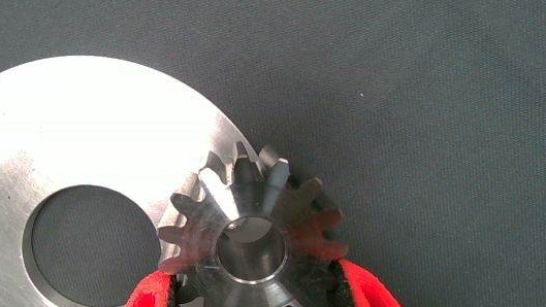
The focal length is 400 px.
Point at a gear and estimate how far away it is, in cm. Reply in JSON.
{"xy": [269, 243], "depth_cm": 9.2}
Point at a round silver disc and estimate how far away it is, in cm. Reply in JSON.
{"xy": [54, 125], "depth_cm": 13.2}
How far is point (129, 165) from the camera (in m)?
0.14
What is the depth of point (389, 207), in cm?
14.4
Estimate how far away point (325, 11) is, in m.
0.13
